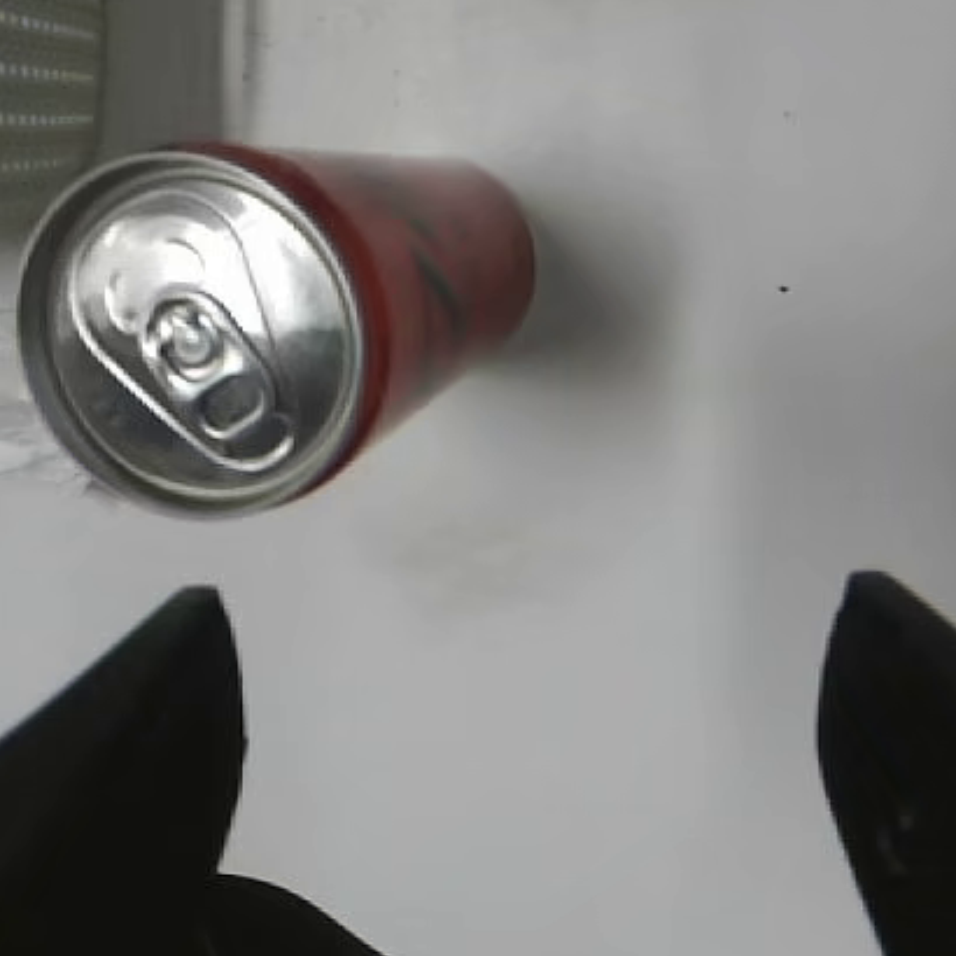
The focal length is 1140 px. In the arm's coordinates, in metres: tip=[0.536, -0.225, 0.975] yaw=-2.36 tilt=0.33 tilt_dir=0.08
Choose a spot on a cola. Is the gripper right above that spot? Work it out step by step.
Cola: pixel (250, 318)
Where the gripper would land: (704, 387)
Gap right in the image: about -0.053 m
Gap up in the image: about 0.032 m
Image right, in the arm's axes = (cos(yaw), sin(yaw)) = (cos(-2.36), sin(-2.36)) = (-0.710, -0.704)
Image up, in the arm's axes = (-sin(yaw), cos(yaw)) = (0.704, -0.710)
Move = gap right * image right + gap up * image up = -0.053 * (-0.710, -0.704) + 0.032 * (0.704, -0.710) = (0.060, 0.015) m
Goal = tip + move = (0.536, -0.225) + (0.060, 0.015) = (0.596, -0.210) m
Distance to move = sqrt(0.060^2 + 0.015^2) = 0.062 m
Lined up (within 0.02 m)? 0.062 >= 0.02, so no
